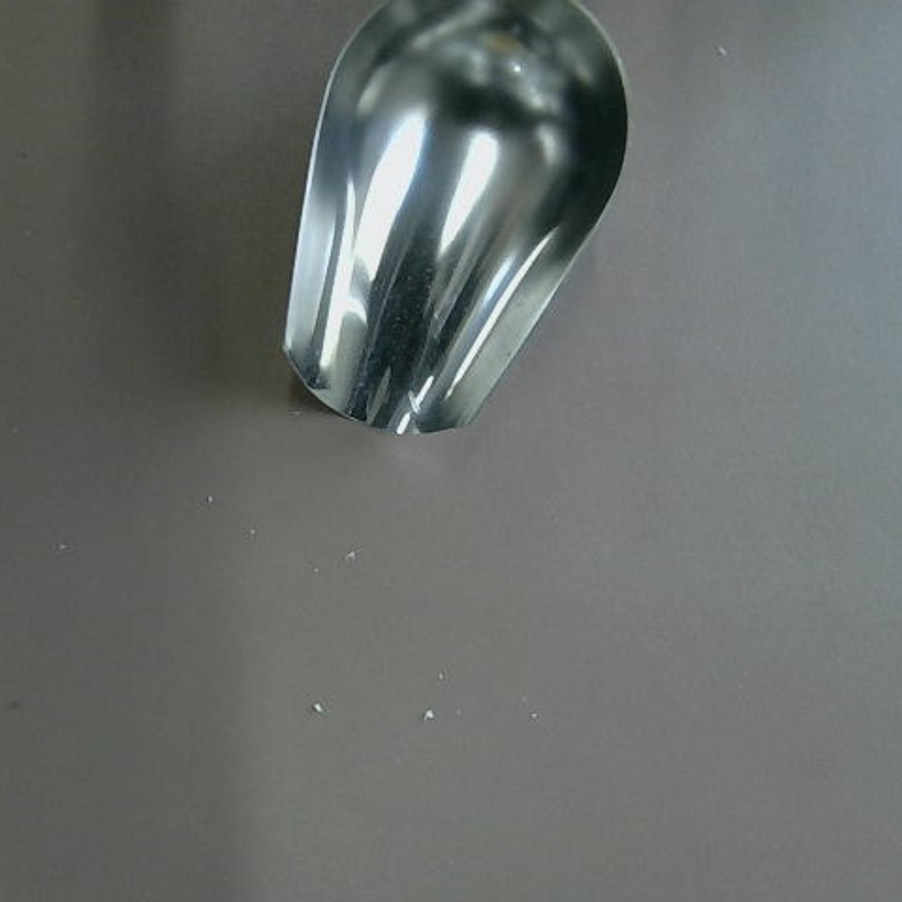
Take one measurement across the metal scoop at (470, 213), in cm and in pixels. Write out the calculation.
Actual span ≈ 9.1 cm
Edges: (309, 181), (585, 237)
Apparent span = √((585 - 309)² + (237 - 181)²) = 282 px
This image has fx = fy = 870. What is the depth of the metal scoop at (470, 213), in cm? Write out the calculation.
Depth = focal length · actual span / apparent span = 870 · 9.1 / 282 = 28.1 cm
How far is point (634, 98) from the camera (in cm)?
30.9
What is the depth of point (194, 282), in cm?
30.5
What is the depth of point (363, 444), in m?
0.307
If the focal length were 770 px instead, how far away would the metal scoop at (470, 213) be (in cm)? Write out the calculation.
Depth = focal length · actual span / apparent span = 770 · 9.1 / 282 = 24.8 cm
